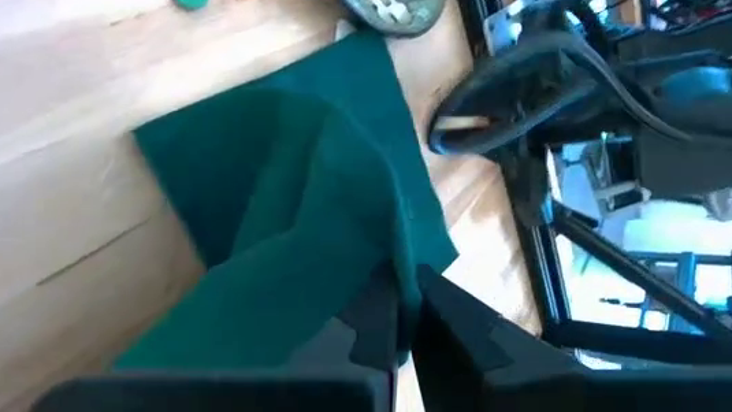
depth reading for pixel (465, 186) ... 494 millimetres.
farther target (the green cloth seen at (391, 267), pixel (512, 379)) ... The green cloth seen at (391, 267).
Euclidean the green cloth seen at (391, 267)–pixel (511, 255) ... 520 millimetres.
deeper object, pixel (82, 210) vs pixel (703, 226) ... Pixel (703, 226).
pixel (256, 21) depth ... 285 millimetres.
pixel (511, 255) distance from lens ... 584 millimetres.
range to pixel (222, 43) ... 265 millimetres.
